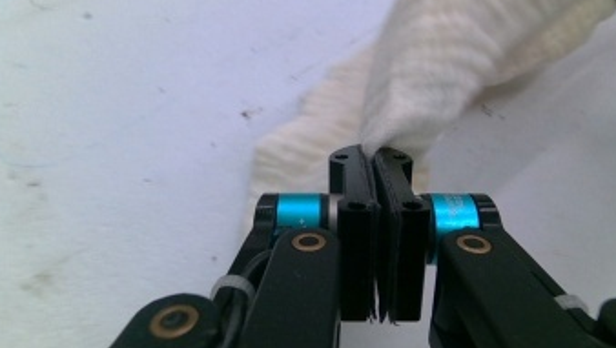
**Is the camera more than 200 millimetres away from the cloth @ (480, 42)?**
No

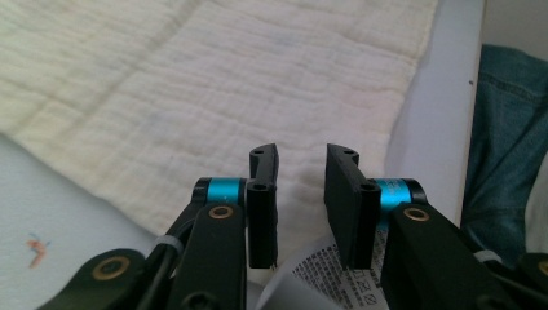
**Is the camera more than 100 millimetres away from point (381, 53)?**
Yes

